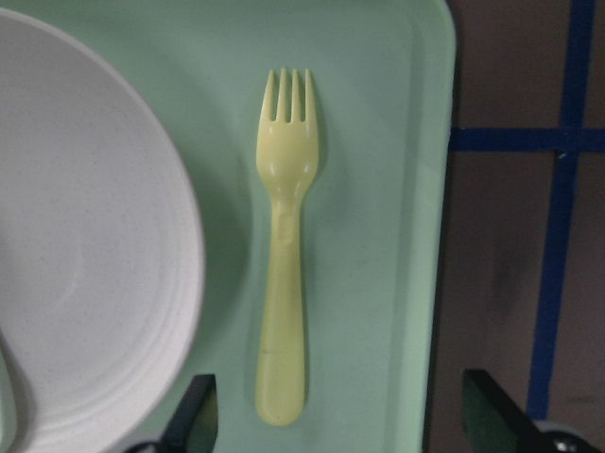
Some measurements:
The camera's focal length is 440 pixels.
Q: Say how the jaws should travel, in their own frame, to arrive at the fork at x=286, y=142. In inches, please.
A: 0.8 left, then 3.6 up, then 1.5 forward
Q: Operator question: how far should I jog the arm left/right and up/down to center on the plate at x=101, y=247 in inches?
A: 4.1 left, then 1.8 up
Q: how far forward along the gripper's axis is the plate at x=101, y=247 relative to the finger tips
In inches, please. Number only.
A: 1.6
